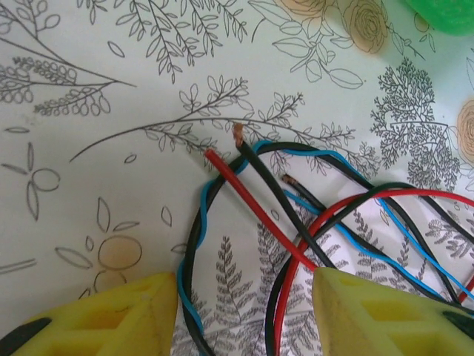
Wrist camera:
Determine how far the end effector tips are from the green basket at x=452, y=16.
a. 6.1 in
b. 3.4 in
=> a
